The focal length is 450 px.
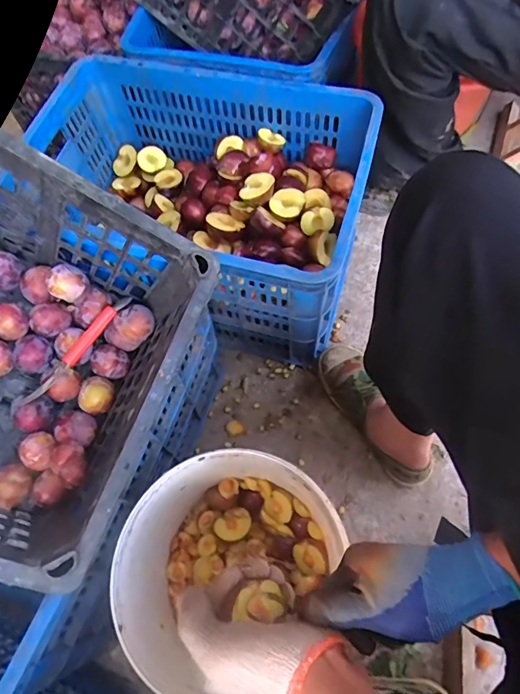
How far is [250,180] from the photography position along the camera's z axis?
726 millimetres

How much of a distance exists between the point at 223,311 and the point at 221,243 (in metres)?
0.11

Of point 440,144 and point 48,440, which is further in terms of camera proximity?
point 440,144

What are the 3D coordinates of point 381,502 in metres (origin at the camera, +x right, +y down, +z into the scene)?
(0.199, 0.253, 0.738)

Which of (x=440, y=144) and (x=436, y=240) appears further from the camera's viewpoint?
(x=440, y=144)

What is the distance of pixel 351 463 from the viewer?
2.553 feet

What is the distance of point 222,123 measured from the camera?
0.81 meters

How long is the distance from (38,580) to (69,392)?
28.2 cm

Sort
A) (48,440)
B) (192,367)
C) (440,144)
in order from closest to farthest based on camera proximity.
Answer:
(48,440), (192,367), (440,144)

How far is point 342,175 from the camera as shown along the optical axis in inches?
30.20

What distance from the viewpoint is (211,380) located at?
81.8 cm

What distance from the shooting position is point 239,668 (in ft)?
1.01

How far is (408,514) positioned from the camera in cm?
73.1

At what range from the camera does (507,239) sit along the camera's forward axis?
34.9 centimetres

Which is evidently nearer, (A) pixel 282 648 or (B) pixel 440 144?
(A) pixel 282 648

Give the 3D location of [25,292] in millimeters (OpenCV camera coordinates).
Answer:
(-311, -72, 602)

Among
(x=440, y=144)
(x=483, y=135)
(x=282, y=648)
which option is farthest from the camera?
(x=483, y=135)

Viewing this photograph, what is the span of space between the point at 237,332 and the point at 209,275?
1.183 feet

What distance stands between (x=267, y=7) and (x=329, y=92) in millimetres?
189

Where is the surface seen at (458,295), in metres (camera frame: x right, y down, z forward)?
(0.159, -0.042, 0.363)

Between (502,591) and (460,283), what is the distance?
0.23m

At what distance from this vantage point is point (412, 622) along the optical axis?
1.057 ft

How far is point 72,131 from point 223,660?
80.7 cm
